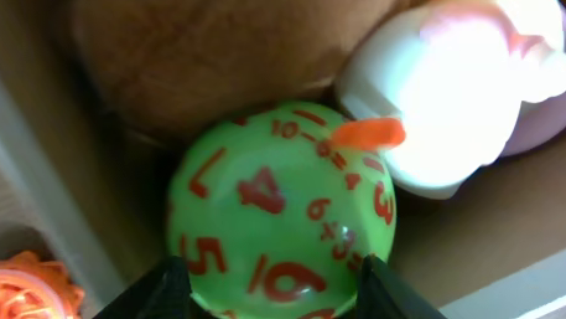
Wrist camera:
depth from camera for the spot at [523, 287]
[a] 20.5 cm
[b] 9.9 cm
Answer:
[b]
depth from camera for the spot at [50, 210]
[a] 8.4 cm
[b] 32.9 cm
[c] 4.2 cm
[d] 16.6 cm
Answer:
[a]
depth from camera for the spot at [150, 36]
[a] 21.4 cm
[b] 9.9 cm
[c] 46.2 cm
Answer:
[b]
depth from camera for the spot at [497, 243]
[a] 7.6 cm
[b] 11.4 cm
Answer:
[b]
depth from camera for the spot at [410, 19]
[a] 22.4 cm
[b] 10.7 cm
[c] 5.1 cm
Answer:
[b]
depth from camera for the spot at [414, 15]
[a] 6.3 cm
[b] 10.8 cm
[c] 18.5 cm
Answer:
[b]
